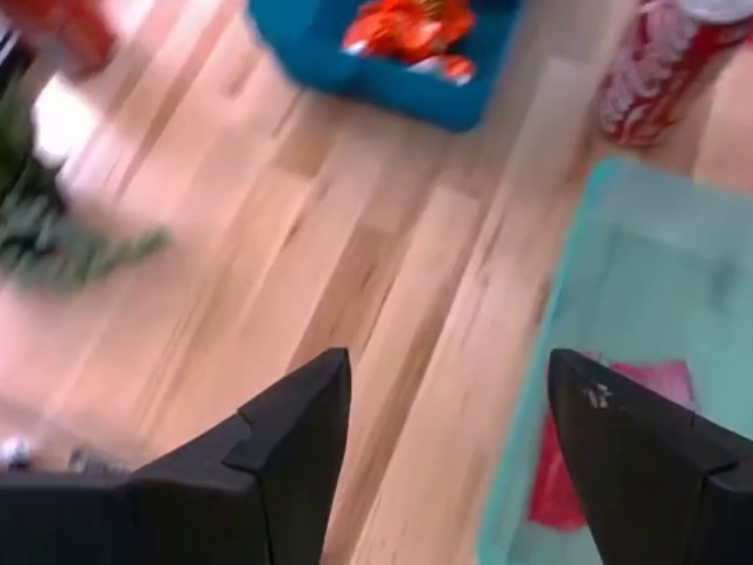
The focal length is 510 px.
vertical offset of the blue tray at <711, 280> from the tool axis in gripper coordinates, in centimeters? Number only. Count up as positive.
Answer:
-6.2
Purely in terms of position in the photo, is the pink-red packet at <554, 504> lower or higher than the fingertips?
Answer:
lower
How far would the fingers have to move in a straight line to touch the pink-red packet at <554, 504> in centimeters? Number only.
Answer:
24.4
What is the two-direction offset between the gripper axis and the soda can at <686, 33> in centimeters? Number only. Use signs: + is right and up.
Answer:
14.4, 9.2
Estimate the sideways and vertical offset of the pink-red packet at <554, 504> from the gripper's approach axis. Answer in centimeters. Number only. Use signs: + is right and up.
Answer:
7.8, -17.6
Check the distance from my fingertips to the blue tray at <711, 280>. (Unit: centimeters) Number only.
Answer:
32.1
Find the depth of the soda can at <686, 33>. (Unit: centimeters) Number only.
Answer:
28.2
